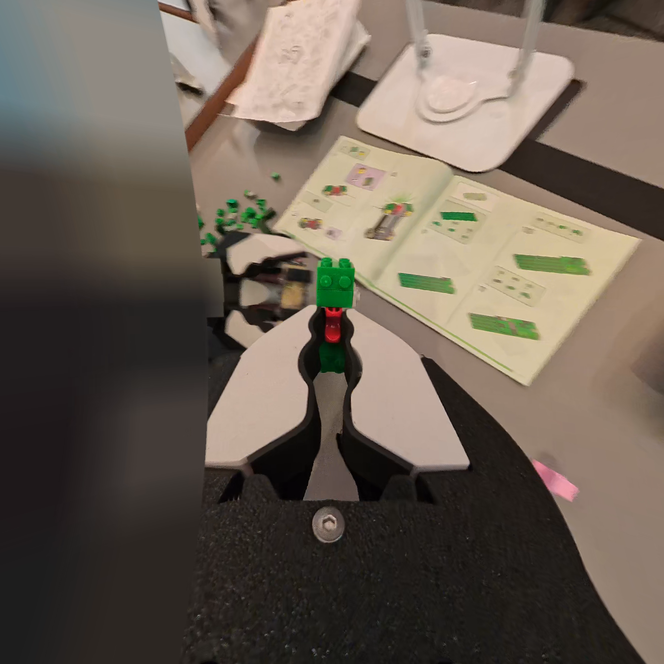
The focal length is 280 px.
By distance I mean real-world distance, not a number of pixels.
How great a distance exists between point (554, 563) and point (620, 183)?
1.318ft

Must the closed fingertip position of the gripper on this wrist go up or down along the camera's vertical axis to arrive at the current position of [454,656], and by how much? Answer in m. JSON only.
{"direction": "down", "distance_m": 0.052}

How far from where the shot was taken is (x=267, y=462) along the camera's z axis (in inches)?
2.54

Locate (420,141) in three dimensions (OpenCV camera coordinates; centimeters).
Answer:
(11.9, -25.6, 37.4)

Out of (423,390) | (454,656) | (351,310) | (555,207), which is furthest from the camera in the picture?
(555,207)

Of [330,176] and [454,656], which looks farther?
[330,176]

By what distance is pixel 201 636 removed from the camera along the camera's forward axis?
0.038 meters

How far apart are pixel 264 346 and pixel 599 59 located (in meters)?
0.510

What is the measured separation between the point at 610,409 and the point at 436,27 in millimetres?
551

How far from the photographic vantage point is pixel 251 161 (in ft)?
1.592

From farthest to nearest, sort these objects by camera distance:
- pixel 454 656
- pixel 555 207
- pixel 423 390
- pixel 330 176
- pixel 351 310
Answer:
pixel 330 176 → pixel 555 207 → pixel 351 310 → pixel 423 390 → pixel 454 656

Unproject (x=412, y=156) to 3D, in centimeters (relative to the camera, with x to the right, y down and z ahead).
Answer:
(10.5, -23.0, 36.6)

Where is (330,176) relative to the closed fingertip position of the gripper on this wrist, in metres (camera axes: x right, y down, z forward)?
(-0.002, -0.224, 0.275)

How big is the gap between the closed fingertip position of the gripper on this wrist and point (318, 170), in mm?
373

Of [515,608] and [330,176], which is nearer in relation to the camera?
[515,608]

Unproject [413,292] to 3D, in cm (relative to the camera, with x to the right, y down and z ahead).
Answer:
(9.8, -4.8, 33.5)

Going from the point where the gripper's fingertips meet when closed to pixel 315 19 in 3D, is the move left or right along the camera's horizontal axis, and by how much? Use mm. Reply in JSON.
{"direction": "left", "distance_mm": 25}

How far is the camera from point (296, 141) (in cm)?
45.8

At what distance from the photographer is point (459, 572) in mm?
44

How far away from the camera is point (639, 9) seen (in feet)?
3.300

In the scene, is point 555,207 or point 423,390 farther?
point 555,207

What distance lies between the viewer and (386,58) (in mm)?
431

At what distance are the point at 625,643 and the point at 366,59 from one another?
62.8 cm

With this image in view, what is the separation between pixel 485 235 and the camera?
1.050 ft

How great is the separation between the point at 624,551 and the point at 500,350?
0.185m

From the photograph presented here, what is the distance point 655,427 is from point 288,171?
1.743 ft

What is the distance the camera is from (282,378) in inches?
3.39
